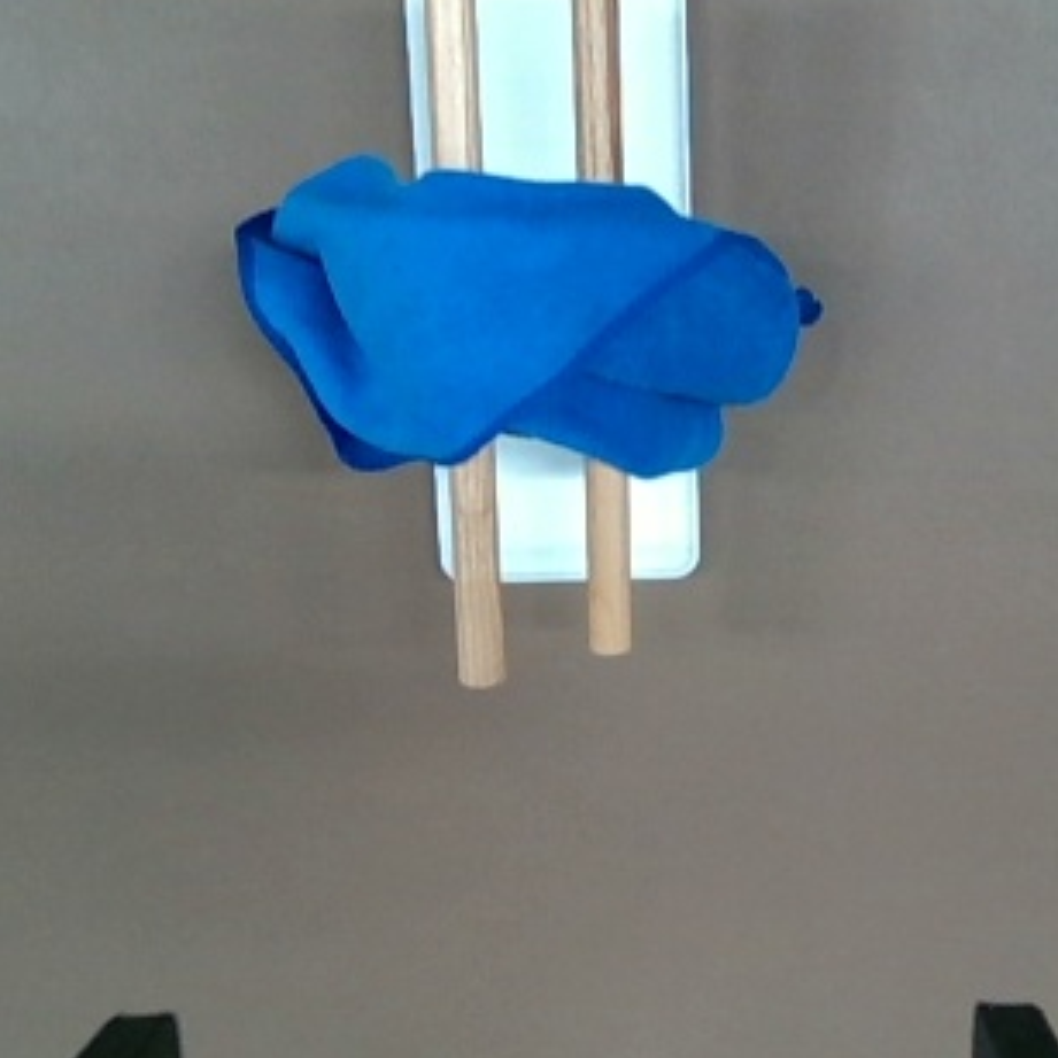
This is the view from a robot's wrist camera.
the blue cloth near (446,308) longest visible dimension (millimetres): 190
the blue cloth near (446,308) - width (millimetres): 75
the blue cloth near (446,308) depth estimate (millimetres): 389
